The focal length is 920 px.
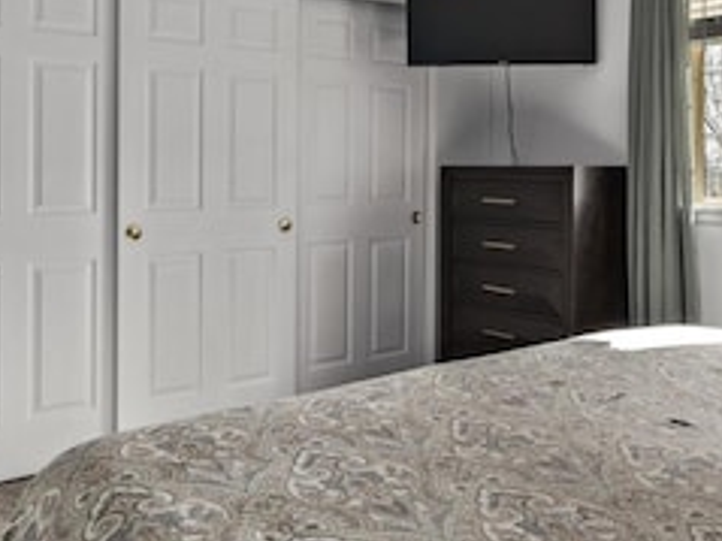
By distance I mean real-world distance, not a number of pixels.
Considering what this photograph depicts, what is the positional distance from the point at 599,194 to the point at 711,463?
2620 mm

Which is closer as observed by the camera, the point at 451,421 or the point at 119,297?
the point at 451,421

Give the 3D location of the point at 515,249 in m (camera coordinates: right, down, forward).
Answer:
(0.68, -0.10, 4.01)

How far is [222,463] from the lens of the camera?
1.37 meters

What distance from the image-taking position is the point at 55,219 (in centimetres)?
362

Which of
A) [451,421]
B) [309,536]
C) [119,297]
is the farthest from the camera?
[119,297]

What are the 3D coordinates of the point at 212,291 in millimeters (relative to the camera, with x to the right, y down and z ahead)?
(-621, 75, 4040)

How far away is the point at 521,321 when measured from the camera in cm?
399

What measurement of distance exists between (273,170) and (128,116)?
0.70 m

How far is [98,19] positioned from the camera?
11.9 feet

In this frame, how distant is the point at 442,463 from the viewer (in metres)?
1.37

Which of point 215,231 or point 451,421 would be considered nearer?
point 451,421

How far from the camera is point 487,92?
466 cm

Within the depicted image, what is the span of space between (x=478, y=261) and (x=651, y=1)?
1.37m

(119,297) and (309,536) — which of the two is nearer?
(309,536)

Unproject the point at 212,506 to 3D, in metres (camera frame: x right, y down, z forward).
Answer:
(-0.18, 0.29, 1.21)

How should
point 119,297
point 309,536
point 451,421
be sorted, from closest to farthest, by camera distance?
point 309,536 < point 451,421 < point 119,297

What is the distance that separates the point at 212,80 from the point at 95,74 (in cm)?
49

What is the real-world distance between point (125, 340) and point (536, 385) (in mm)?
2376

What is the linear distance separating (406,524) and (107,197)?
2.87 meters

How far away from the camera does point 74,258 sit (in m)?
3.68

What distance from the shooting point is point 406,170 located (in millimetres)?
4613

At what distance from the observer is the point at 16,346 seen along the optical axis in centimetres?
359
